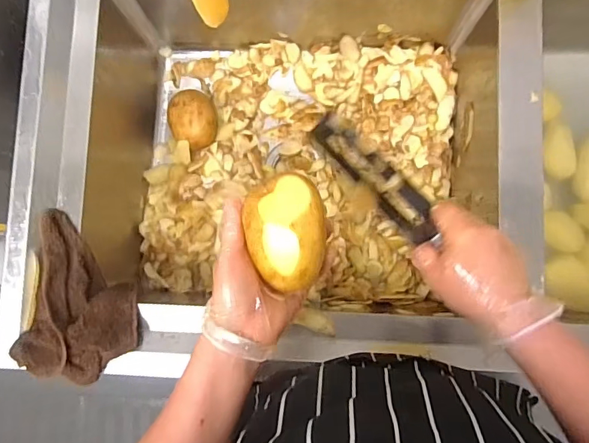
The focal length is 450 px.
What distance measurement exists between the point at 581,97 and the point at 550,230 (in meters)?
0.230

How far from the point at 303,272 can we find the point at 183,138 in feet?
1.478

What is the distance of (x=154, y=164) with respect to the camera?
30.51 inches

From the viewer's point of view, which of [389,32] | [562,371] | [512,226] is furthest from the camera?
[389,32]

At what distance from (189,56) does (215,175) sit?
224 millimetres

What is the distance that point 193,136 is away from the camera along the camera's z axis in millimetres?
732

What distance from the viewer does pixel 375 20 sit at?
2.380 feet

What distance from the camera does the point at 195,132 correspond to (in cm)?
73.2

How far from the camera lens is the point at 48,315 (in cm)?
51.5

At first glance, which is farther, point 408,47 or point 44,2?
point 408,47

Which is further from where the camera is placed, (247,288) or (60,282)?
(60,282)

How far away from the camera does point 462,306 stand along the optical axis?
0.383 metres

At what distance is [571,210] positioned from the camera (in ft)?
2.272

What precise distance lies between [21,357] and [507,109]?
629 mm

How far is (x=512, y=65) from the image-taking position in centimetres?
54.4

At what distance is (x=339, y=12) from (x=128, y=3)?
317 mm

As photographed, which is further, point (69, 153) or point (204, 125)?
point (204, 125)

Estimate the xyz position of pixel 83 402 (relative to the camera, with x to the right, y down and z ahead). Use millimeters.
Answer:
(-603, 517, 1289)

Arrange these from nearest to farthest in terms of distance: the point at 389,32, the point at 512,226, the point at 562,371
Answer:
the point at 562,371
the point at 512,226
the point at 389,32

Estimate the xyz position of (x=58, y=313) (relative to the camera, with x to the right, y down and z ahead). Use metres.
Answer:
(-0.273, 0.106, 0.521)

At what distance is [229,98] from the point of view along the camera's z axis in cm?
78.3

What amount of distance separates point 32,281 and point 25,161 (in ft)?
0.464

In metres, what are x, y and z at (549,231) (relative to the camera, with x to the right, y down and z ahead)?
(0.400, 0.016, 0.706)
